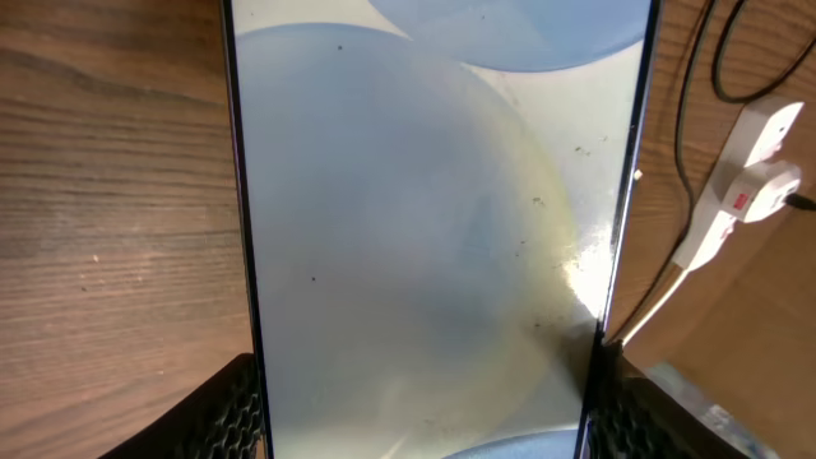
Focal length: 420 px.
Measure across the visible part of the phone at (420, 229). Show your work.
Physical size ≈ 7.2 cm
Edge pixels: (242, 229), (621, 229)
Apparent size = 621 − 242 = 379 px
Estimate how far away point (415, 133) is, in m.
0.073
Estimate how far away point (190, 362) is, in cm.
22.3
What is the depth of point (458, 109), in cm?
7.2
